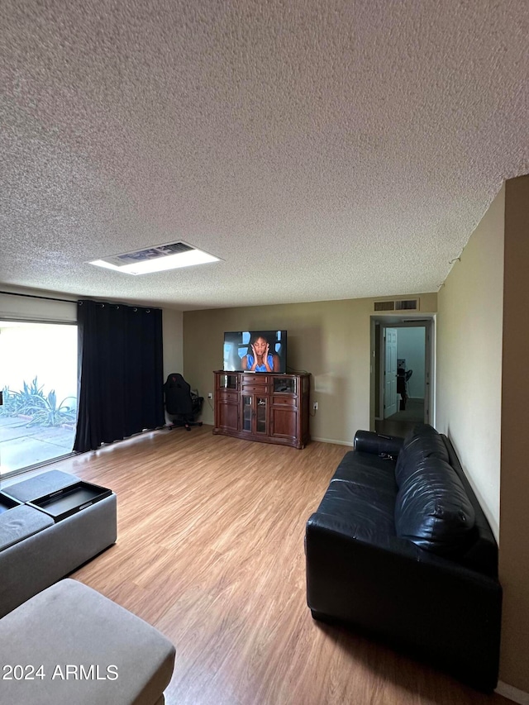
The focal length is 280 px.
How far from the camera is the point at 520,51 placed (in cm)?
67

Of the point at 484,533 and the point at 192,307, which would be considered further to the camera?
the point at 192,307

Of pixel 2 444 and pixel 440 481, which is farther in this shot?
pixel 2 444

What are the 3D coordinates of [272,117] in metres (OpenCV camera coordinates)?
(0.02, -0.72, 0.87)

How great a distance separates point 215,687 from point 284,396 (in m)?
3.35

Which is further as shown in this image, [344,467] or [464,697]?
[344,467]

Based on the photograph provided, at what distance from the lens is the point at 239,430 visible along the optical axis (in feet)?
16.0

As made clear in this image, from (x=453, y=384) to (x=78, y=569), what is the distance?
325 centimetres

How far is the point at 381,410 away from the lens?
5824 mm

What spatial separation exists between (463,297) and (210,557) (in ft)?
8.79

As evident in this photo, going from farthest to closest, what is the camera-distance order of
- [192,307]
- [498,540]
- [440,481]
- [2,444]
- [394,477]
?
1. [192,307]
2. [2,444]
3. [394,477]
4. [440,481]
5. [498,540]

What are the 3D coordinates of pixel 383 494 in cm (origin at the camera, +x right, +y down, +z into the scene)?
(90, 108, 214)

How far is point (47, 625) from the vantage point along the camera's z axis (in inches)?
45.7

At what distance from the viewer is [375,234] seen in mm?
1832

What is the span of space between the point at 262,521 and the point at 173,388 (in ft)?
10.8

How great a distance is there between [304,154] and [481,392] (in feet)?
4.83

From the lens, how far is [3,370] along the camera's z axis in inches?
136

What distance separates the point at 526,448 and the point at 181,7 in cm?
177

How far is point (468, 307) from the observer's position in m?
1.88

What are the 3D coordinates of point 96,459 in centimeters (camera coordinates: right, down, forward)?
(-235, 149, 396)

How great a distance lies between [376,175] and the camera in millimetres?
1190

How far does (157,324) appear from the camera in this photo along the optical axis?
5.17m

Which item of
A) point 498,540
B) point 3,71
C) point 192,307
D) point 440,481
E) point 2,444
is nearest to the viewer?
point 3,71
